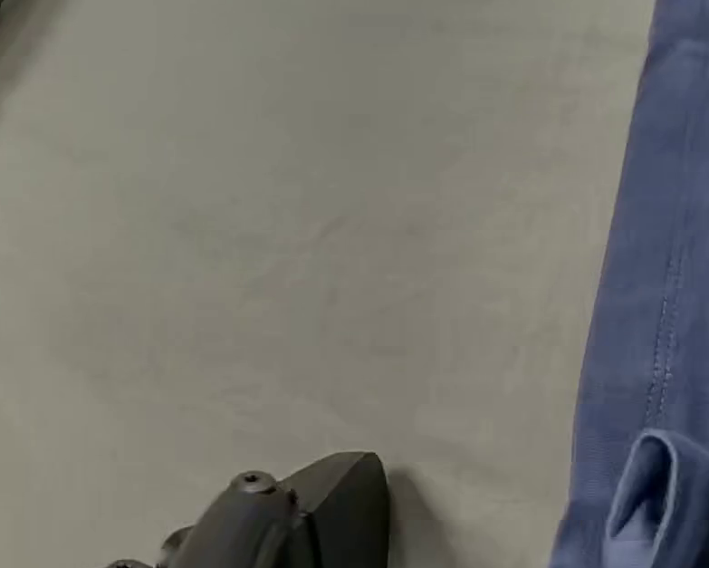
Q1. is the point at (175, 295) behind the point at (626, 140) depth-wise
A1. Yes.

Q2. Relative to the camera, is the point at (167, 505) farther off than the point at (493, 507)?
A2. Yes.

Q3. How far back from the lens is the point at (359, 465)?
A3. 11.8 centimetres.

Q4. What depth does the camera see the point at (582, 217) at?
A4. 12.0 centimetres.

Q5. Give me the depth of the point at (683, 312).
A5. 10.5 centimetres.

